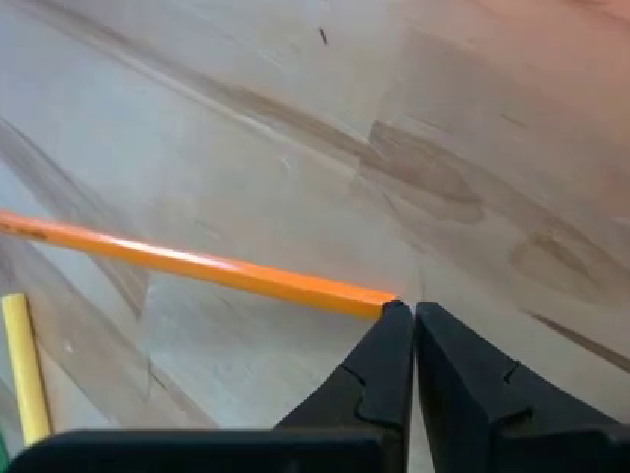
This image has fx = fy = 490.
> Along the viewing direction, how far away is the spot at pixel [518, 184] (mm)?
I'd say 95 millimetres.
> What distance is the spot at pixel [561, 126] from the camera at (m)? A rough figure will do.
Somewhere near 0.09 metres.
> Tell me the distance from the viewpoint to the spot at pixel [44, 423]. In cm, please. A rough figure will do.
24 centimetres from the camera.
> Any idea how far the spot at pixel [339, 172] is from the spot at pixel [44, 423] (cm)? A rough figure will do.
Around 20 centimetres, point to point.
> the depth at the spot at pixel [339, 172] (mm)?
It's roughly 122 millimetres from the lens.
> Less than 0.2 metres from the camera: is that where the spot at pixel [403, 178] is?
yes
